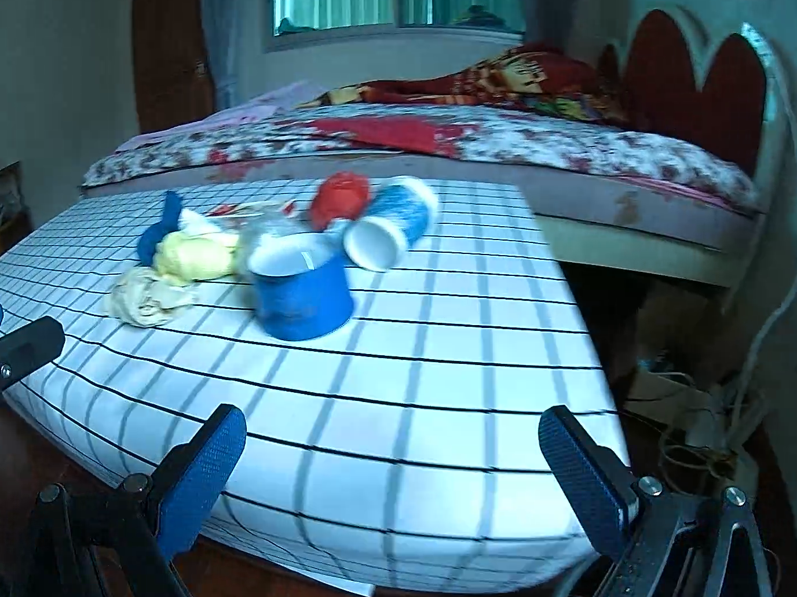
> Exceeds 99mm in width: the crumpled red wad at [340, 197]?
nope
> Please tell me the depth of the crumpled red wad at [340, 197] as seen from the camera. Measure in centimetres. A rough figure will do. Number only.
37
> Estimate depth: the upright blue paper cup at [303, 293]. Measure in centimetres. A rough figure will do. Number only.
23
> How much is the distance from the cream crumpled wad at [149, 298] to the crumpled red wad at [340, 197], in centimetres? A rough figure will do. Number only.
22
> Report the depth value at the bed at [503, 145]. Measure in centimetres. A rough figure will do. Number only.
58
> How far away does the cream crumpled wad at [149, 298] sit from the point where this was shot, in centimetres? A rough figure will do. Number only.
25
